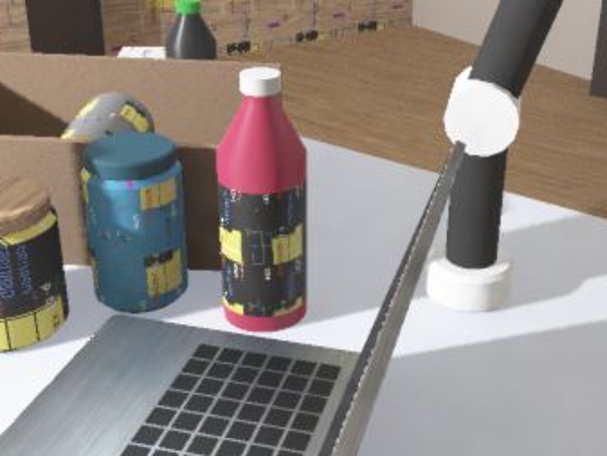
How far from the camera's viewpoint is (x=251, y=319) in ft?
2.302

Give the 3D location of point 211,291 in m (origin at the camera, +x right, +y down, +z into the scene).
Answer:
(-0.079, 0.054, 0.764)

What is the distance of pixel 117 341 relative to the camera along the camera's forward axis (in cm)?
67.8

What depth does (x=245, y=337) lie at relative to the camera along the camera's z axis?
26.72 inches

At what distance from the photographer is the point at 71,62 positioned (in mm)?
983

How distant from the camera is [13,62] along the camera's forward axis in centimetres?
99.0

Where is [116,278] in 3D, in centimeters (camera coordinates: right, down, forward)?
(-15.0, 4.0, 71.4)

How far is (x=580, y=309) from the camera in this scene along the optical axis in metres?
0.729

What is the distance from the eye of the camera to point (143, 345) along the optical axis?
26.49 inches

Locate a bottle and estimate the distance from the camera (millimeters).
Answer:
[262, 211], 656 millimeters

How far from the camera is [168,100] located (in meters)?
0.991

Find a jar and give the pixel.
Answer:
(135, 220)
